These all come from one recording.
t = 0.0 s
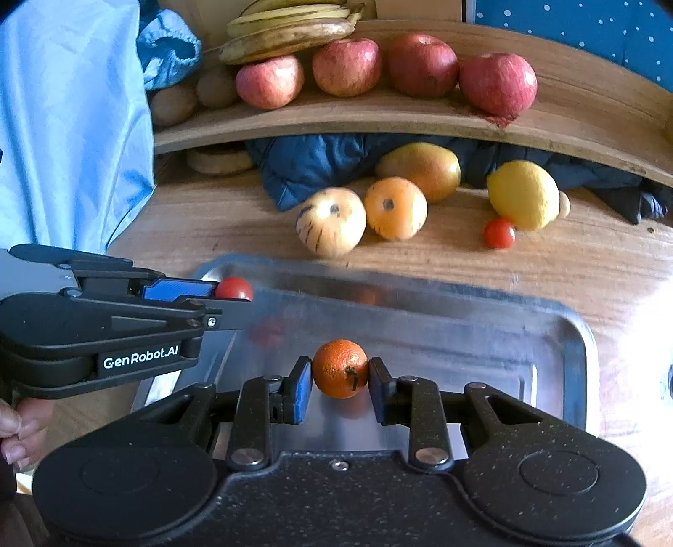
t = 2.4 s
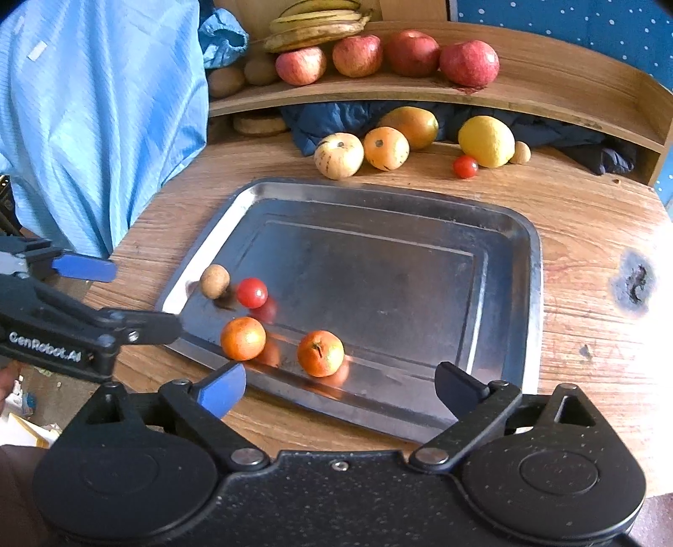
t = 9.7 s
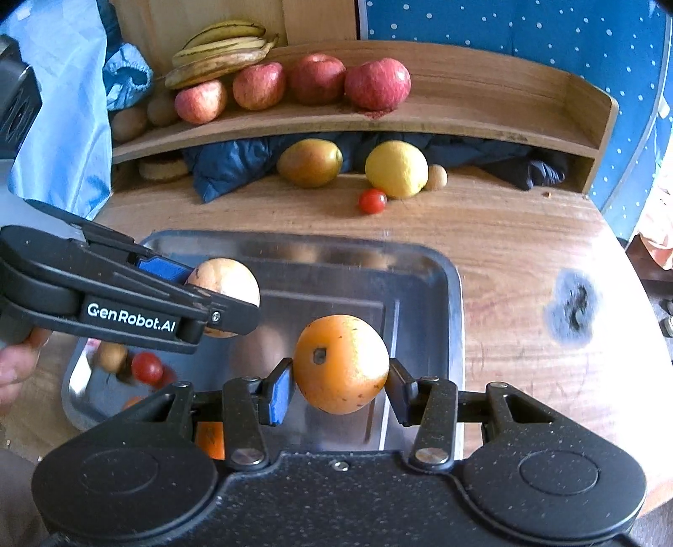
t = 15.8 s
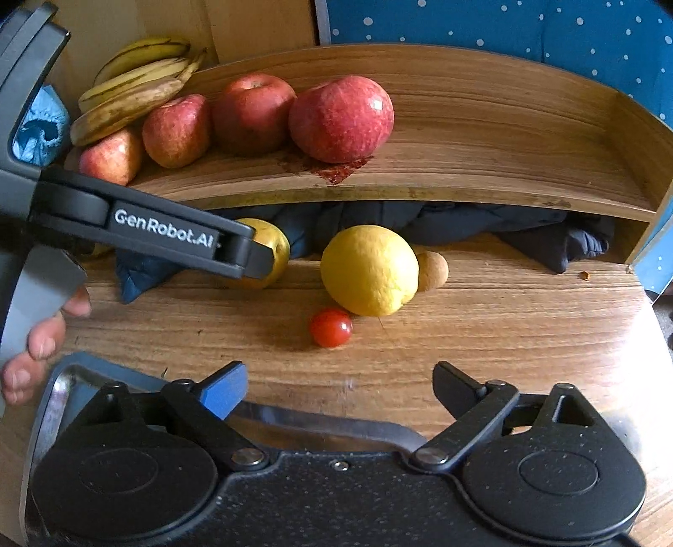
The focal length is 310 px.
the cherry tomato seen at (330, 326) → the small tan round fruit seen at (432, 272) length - 75 millimeters.
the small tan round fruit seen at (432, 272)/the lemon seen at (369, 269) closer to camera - The lemon.
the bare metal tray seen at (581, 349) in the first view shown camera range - 157 millimeters.
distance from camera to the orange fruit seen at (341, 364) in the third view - 115 millimeters.
